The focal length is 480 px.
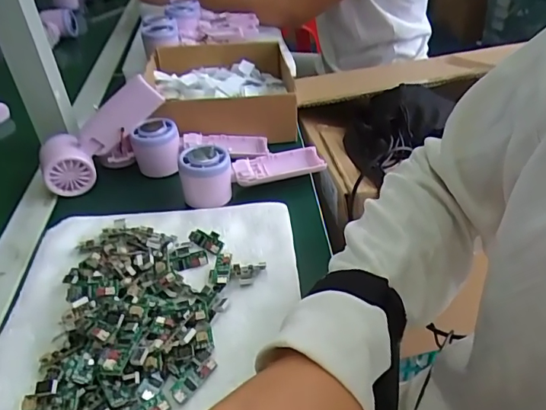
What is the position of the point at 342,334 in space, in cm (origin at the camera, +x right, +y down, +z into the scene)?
(3.9, 7.4, 26.8)

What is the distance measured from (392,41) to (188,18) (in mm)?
431

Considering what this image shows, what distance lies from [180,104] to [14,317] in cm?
28.9

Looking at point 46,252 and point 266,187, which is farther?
point 266,187

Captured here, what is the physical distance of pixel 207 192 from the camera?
0.524 m

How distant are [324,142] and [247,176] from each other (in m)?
0.187

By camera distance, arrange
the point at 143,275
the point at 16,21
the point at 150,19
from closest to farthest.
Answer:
the point at 143,275
the point at 16,21
the point at 150,19

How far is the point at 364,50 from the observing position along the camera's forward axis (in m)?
0.993

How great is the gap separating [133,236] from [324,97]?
0.538 metres

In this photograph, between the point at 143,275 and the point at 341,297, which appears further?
the point at 143,275

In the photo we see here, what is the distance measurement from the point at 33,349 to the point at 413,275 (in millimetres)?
300

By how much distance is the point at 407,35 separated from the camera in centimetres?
97.9

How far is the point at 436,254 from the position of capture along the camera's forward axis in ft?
1.159

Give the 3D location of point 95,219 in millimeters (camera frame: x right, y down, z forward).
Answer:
(-187, 15, 517)

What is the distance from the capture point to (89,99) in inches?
41.06

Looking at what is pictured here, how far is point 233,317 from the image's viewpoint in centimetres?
40.1

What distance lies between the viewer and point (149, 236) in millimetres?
471

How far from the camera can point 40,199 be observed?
55.6cm

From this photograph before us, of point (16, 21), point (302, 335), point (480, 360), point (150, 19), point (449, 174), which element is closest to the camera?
point (302, 335)

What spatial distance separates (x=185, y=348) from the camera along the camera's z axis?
353 millimetres

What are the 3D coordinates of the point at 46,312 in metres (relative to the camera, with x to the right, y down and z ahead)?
(-0.195, 0.092, 0.422)

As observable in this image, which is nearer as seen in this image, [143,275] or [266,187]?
[143,275]
